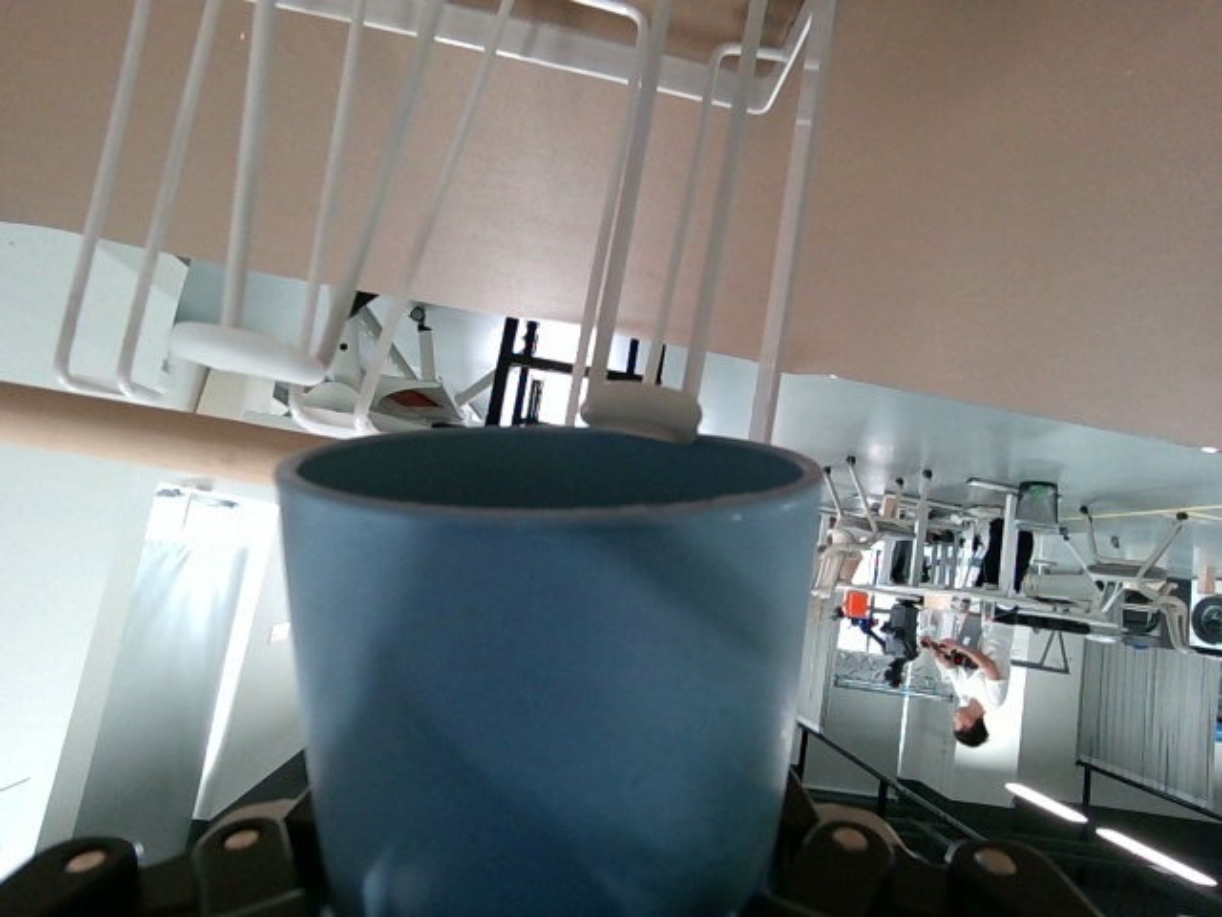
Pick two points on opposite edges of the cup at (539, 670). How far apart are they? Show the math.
True span: about 6.6 cm
Opposite edges: (296, 670), (800, 670)
Apparent span = 800 - 296 = 504 px
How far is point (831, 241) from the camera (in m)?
0.359
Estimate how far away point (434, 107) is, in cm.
29.7
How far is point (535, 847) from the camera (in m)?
0.085
